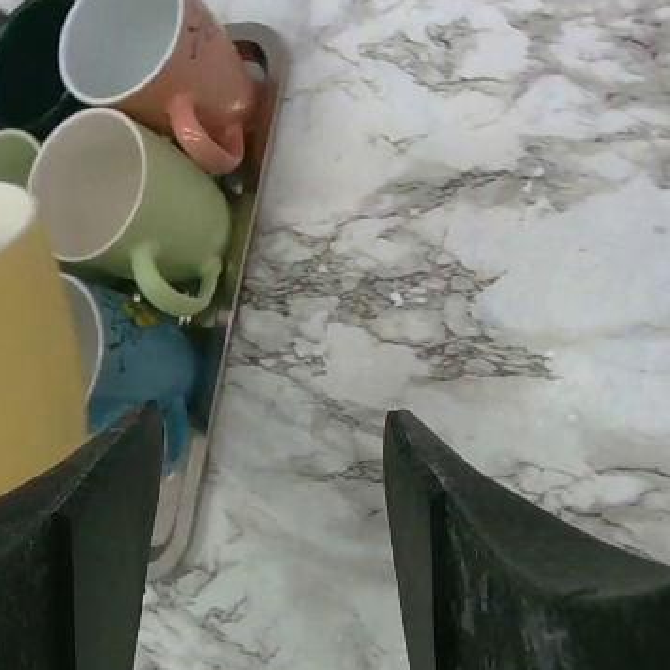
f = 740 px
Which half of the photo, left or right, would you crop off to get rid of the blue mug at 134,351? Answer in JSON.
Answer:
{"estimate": "left"}
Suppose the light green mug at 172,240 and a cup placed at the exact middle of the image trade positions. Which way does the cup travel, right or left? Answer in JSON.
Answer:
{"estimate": "left"}
